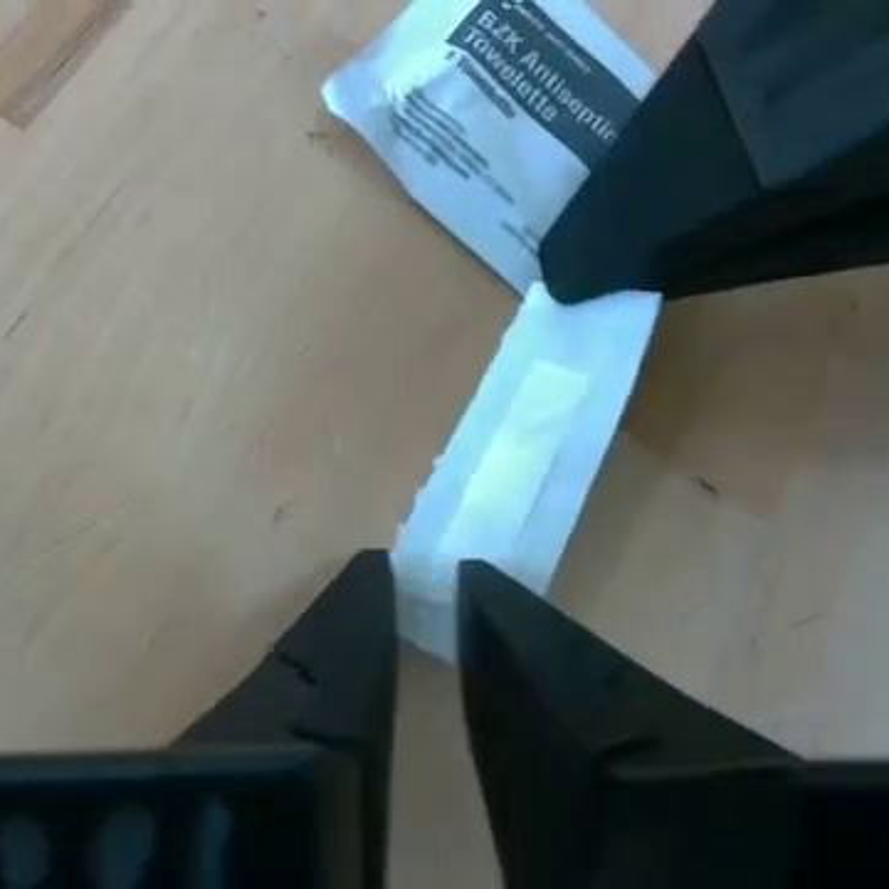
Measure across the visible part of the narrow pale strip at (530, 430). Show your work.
Actual span: about 5.8 cm
Endpoints: (432, 653), (587, 303)
Span in pixels = sqrt((587 - 432)^2 + (653 - 303)^2) = 383 px
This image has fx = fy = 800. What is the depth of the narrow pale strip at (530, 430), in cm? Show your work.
Distance = focal length * actual span / span in pixels = 800 * 5.8 / 383 = 12.1 cm
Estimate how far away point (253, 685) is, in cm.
6.9
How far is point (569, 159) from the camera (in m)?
0.137
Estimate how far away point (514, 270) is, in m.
0.129
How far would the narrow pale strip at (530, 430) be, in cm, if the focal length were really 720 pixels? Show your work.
Distance = focal length * actual span / span in pixels = 720 * 5.8 / 383 = 10.9 cm
